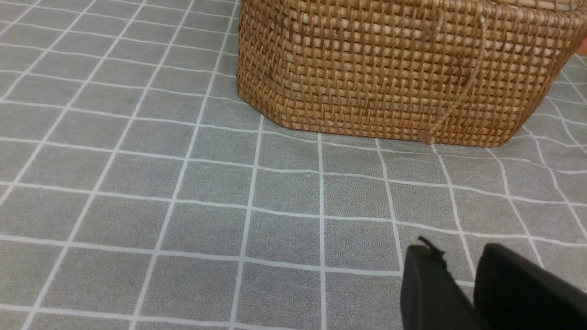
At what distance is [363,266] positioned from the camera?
249mm

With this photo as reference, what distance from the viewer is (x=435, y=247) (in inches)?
10.39

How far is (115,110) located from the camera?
31.9 cm

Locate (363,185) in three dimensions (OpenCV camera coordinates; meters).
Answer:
(0.049, 0.011, 0.298)

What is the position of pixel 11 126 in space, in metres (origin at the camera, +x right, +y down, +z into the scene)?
(-0.199, -0.031, 0.291)

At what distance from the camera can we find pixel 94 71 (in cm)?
35.2

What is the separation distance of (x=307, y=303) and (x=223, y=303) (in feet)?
0.148

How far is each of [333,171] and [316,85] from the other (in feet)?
0.211

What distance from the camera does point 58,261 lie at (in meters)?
0.222

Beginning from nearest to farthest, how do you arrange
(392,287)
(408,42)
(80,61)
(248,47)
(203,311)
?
(203,311), (392,287), (408,42), (248,47), (80,61)

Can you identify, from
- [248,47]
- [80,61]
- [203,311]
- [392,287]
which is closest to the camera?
[203,311]

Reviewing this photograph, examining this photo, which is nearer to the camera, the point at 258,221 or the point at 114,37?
the point at 258,221

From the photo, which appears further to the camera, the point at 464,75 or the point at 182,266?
the point at 464,75

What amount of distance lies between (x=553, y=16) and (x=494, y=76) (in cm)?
5.1

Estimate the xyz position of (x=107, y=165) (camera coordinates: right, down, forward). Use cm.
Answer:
(-12.6, -0.4, 27.8)

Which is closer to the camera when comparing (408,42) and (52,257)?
(52,257)

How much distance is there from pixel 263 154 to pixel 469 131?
0.553 ft

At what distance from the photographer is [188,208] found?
26.1 centimetres

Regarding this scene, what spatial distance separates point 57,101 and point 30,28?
0.123 meters

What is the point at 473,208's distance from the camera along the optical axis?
0.977ft

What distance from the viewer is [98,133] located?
299 millimetres

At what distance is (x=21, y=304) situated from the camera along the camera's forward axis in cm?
20.3

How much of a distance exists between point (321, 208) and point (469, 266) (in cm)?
9.9
